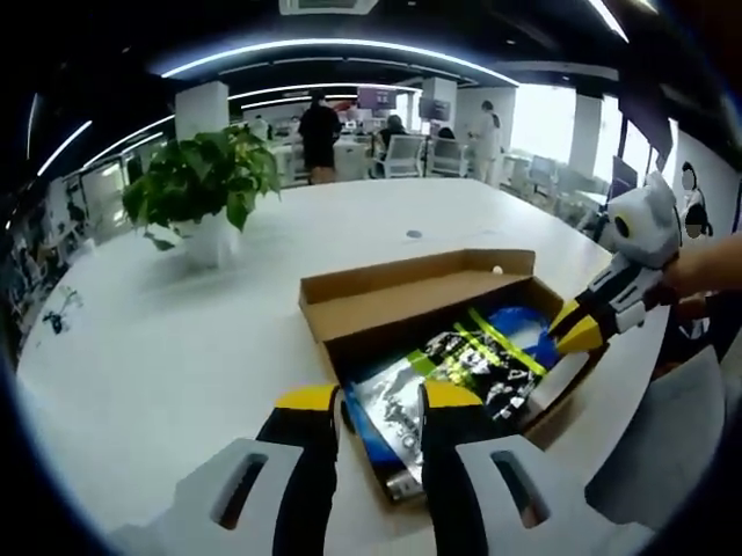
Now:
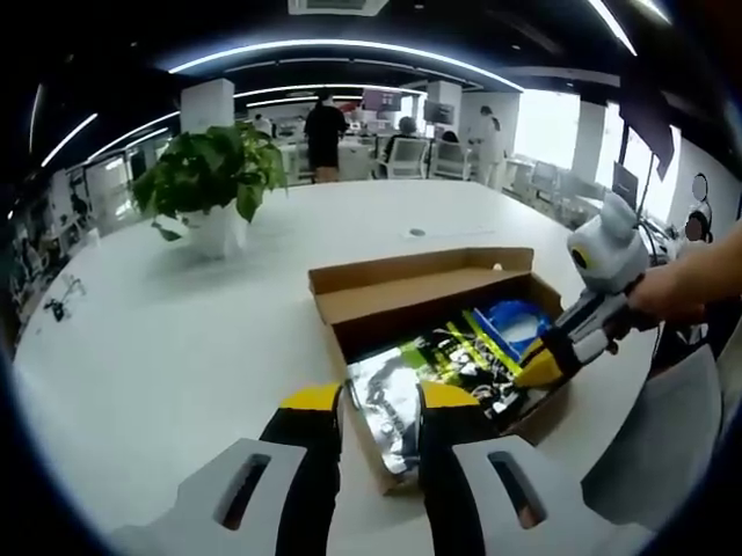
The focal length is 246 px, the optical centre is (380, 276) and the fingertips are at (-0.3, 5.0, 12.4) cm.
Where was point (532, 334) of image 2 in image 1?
[534, 341]
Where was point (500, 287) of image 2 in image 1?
[500, 294]
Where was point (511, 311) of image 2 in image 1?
[513, 318]
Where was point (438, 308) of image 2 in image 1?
[435, 318]
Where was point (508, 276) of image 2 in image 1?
[509, 281]
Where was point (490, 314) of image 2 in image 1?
[491, 322]
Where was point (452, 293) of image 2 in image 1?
[450, 303]
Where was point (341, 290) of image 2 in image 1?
[334, 299]
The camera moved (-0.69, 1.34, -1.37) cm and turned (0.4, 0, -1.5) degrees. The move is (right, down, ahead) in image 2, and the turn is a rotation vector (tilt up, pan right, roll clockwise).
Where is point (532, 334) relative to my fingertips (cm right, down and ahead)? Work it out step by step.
Match in image 1: (534, 341)
Lens distortion: too large to triangulate
Estimated depth ~ 26.6 cm
Right of the camera ~ 19.6 cm
Down from the camera ~ 7.5 cm
Offset = (right, down, depth) - fingertips = (19.6, 7.5, 26.6) - (-0.3, 5.0, 12.4) = (19.9, 2.5, 14.2) cm
Between the fingers? no
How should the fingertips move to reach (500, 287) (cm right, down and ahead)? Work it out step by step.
Match in image 1: (500, 294)
Lens distortion: small
Without the rotation = (500, 294) rotated by (-0.4, 0, 1.5) degrees = (500, 299)
Shift in y = 299 - 287 = 12 px
Pixels from centre = 299 - 276 = 23 px
Depth = (focal length * move down - pixels from centre * move ahead) / shift = (246 * 1.34 - 23 * (-1.37)) / 12 = (329.64 - (-31.51)) / 12 = 361.15 / 12 = 30.1 cm
Right of the camera ~ 16.0 cm
Down from the camera ~ 1.5 cm
Offset = (right, down, depth) - fingertips = (16.0, 1.5, 30.1) - (-0.3, 5.0, 12.4) = (16.3, -3.5, 17.7) cm
Between the fingers? no
